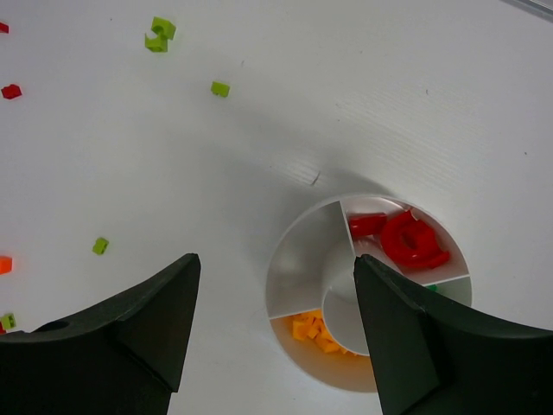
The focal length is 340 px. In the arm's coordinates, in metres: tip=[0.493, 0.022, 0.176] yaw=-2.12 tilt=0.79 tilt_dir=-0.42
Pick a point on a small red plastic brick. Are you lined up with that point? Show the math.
Small red plastic brick: pixel (14, 90)
Going straight down, the gripper lands at: (297, 229)
Gap right in the picture ≈ -0.309 m
Gap up in the picture ≈ 0.138 m
Picture right, in the arm's axes = (cos(yaw), sin(yaw)) = (cos(-2.12), sin(-2.12)) = (-0.522, -0.853)
Picture up, in the arm's axes = (-sin(yaw), cos(yaw)) = (0.853, -0.522)
Move = gap right × picture right + gap up × picture up = -0.309 × (-0.522, -0.853) + 0.138 × (0.853, -0.522) = (0.279, 0.192) m
New position = tip + move = (0.493, 0.022) + (0.279, 0.192) = (0.772, 0.214) m
Length of the move = √(0.279² + 0.192²) = 0.339 m
Lined up (within 0.02 m)? 0.339 ≥ 0.02, so no
